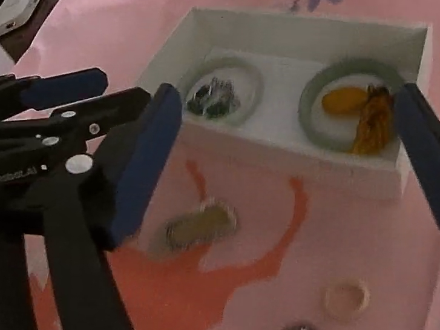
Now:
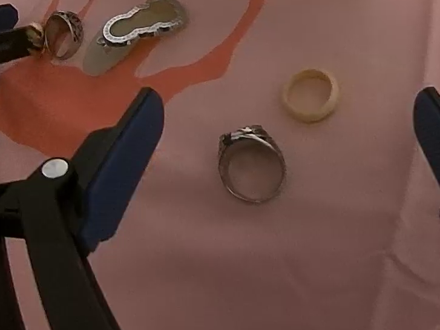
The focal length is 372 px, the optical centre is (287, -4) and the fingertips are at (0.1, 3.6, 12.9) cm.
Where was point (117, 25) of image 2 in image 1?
[178, 228]
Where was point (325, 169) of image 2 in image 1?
out of view
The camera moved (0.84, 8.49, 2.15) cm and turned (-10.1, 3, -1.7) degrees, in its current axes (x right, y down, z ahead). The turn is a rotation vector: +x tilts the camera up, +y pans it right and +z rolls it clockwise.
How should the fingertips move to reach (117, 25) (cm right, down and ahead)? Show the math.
In image 1: (178, 228)
Lens distortion: too large to triangulate
Estimated depth ≈ 17.2 cm
Right of the camera ≈ -8.5 cm
Down from the camera ≈ 1.5 cm
From the fingertips = (right, down, depth) − fingertips = (-8.5, 1.5, 17.2) − (0.1, 3.6, 12.9) = (-8.6, -2.1, 4.3) cm
Between the fingers? no
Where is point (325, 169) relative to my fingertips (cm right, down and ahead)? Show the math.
In image 1: out of view, so can't triangulate
Estimated depth ≈ 11.9 cm
Right of the camera ≈ 1.3 cm
Down from the camera ≈ 6.0 cm
From the fingertips = (right, down, depth) − fingertips = (1.3, 6.0, 11.9) − (0.1, 3.6, 12.9) = (1.2, 2.4, -1.0) cm
Between the fingers? no
